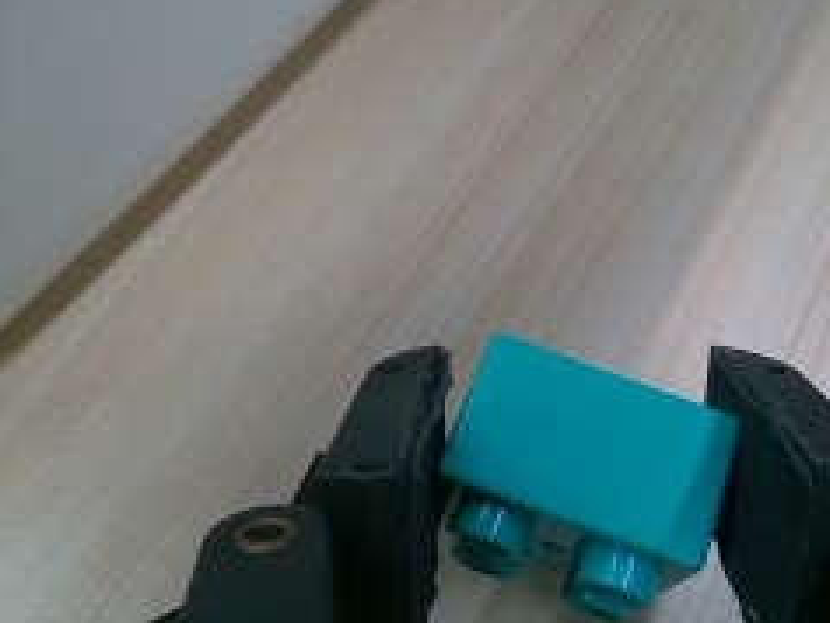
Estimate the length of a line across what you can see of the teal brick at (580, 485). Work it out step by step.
True size ≈ 3.2 cm
Endpoints: (449, 437), (712, 533)
Size in the image = √((712 − 449)² + (533 − 437)²) = 280 px
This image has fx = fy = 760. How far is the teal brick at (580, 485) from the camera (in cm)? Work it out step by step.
Distance = focal length × true size ÷ size in the image = 760 × 3.2 ÷ 280 = 8.7 cm
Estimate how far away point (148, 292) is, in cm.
13.7
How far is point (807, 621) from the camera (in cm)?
7.3
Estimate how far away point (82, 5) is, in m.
0.102
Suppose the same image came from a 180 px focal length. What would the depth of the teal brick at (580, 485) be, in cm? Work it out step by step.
Distance = focal length × true size ÷ size in the image = 180 × 3.2 ÷ 280 = 2.1 cm
